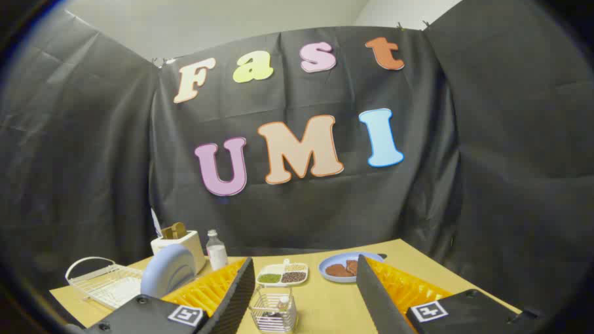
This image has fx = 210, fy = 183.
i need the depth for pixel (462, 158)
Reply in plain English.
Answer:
As far as I can tell, pixel (462, 158) is 77.9 cm from the camera.
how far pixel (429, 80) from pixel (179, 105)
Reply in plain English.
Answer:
The estimated distance from pixel (179, 105) to pixel (429, 80) is 139.9 cm.
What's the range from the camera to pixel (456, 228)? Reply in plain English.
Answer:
The distance from the camera to pixel (456, 228) is 77.2 cm.
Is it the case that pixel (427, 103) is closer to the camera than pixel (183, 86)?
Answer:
yes
